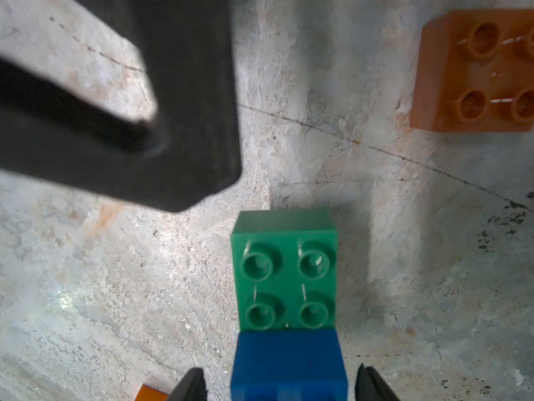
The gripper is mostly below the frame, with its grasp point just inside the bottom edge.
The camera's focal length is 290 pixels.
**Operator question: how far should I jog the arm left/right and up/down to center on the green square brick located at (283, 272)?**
right by 0.3 cm, up by 3.6 cm

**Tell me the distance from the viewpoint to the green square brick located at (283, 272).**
8.6 cm

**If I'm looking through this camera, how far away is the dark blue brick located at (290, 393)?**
7.7 cm

